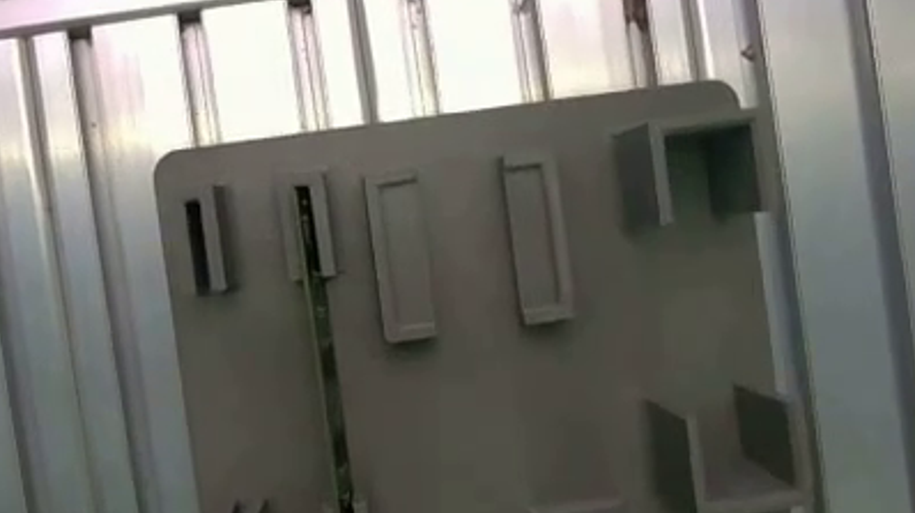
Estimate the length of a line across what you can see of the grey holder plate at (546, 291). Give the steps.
Real size ≈ 20.5 cm
Edges: (196, 456), (770, 380)
Size in the image = sqrt((770 - 196)^2 + (456 - 380)^2) = 579 px
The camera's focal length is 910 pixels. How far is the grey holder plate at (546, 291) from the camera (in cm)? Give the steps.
Distance = focal length * real size / size in the image = 910 * 20.5 / 579 = 32.2 cm
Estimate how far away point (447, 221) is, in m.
0.32
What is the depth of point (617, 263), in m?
0.32
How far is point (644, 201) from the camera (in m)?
0.29
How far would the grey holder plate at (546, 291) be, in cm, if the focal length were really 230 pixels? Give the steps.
Distance = focal length * real size / size in the image = 230 * 20.5 / 579 = 8.1 cm
